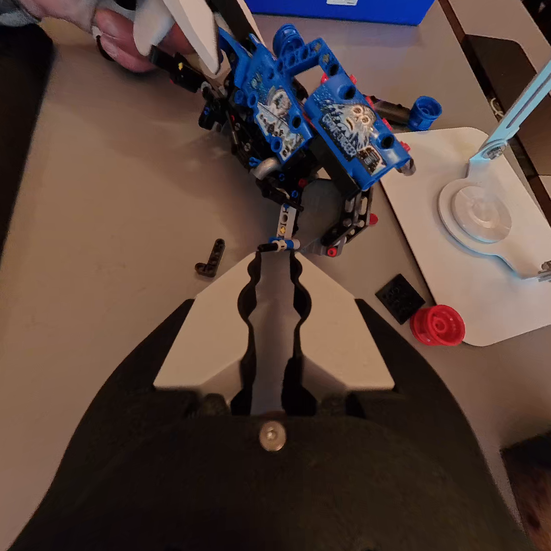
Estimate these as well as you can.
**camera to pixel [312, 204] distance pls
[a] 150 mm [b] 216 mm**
a

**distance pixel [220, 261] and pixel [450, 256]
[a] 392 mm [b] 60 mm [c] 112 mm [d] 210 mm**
d

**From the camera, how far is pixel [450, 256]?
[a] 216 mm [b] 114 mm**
a

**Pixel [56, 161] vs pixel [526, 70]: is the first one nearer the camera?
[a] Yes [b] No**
a

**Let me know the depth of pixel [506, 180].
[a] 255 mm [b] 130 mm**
a

